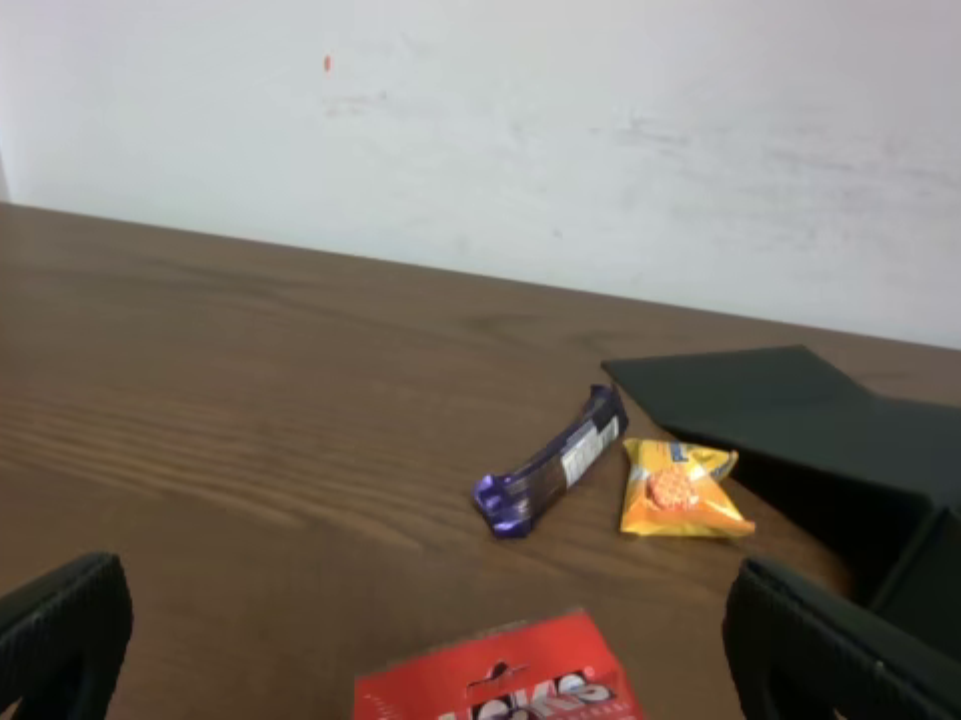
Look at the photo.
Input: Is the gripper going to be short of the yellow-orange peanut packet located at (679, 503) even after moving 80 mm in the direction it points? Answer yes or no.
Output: yes
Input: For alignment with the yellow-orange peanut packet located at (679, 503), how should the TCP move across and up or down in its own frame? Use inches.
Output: right: 5.2, then down: 5.6
